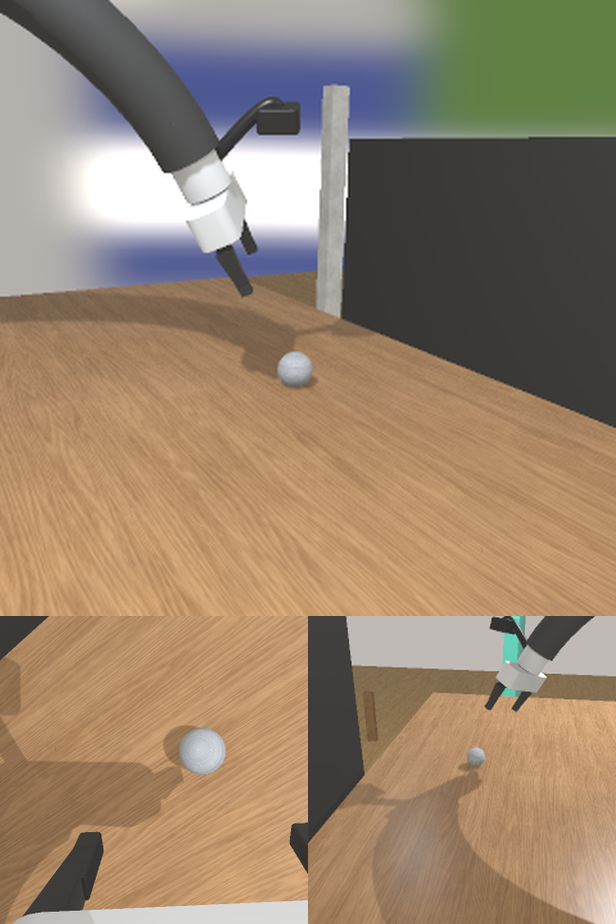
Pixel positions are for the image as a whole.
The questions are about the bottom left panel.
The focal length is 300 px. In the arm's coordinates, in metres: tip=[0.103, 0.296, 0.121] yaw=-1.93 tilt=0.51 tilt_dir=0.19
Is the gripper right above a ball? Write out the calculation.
Ball: at (202, 751)
Where the gripper would land: (226, 807)
Gap right in the picture ≈ -0.013 m
Gap up in the picture ≈ 0.049 m
Picture right, in the arm's axes = (cos(yaw), sin(yaw)) = (cos(-1.93), sin(-1.93)) = (-0.352, -0.936)
Picture up, in the arm's axes = (-sin(yaw), cos(yaw)) = (0.936, -0.352)
Move = gap right × picture right + gap up × picture up = -0.013 × (-0.352, -0.936) + 0.049 × (0.936, -0.352) = (0.050, -0.005) m
Goal = tip + move = (0.103, 0.296) + (0.050, -0.005) = (0.153, 0.291) m
Length of the move = √(0.050² + (-0.005)²) = 0.050 m
Lined up (within 0.02 m)? 0.050 ≥ 0.02, so no
